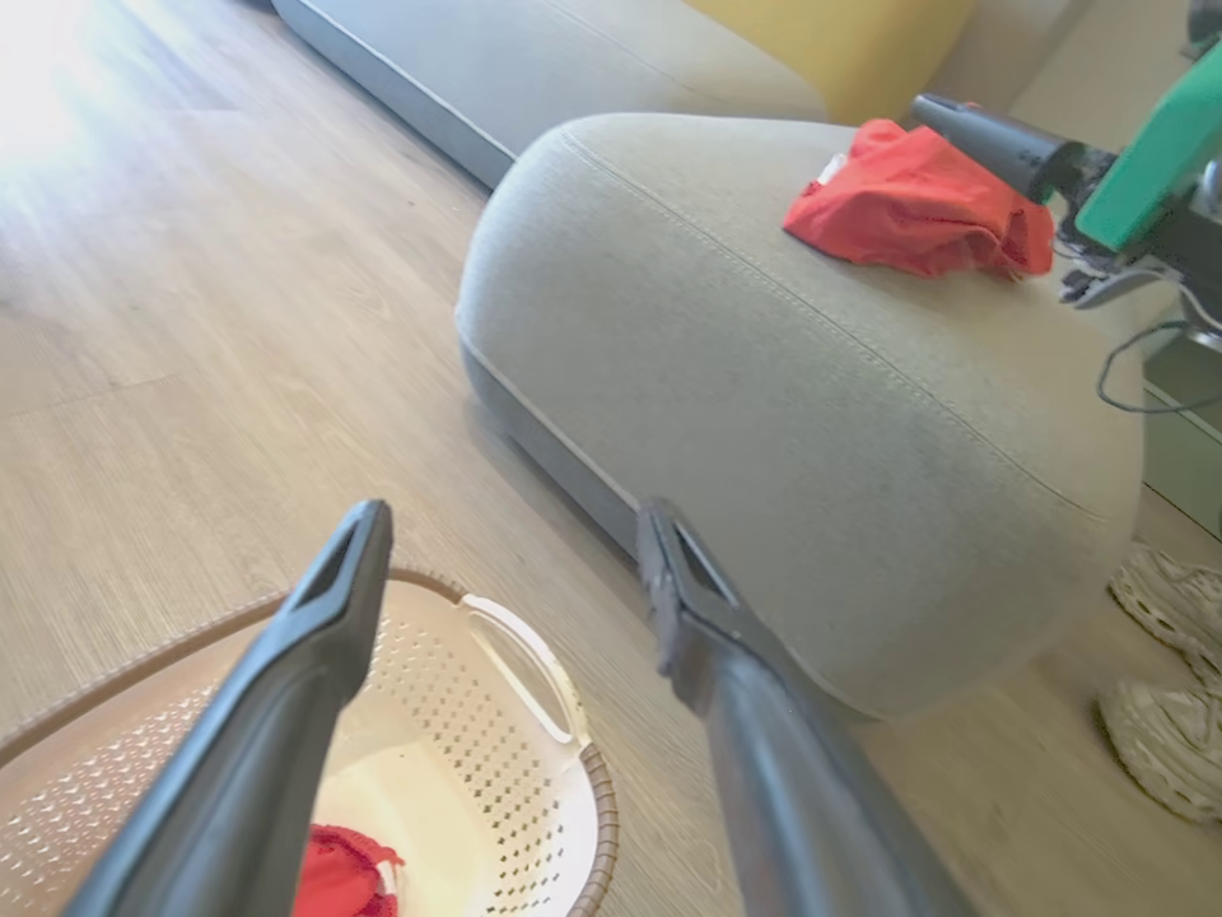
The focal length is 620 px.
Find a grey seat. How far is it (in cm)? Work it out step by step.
Location: (807, 420)
Edge pixels: (487, 206), (1112, 571)
Size in pixels = sqrt((1112 - 487)**2 + (571 - 206)**2) = 724 px
Actual size ~ 54.9 cm
Distance from the camera = focal length * actual size / size in pixels = 620 * 54.9 / 724 = 47.0 cm
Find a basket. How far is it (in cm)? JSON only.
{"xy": [513, 662], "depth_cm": 38.2}
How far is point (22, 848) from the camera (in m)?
0.28
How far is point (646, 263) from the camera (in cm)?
48.7
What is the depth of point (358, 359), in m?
0.75
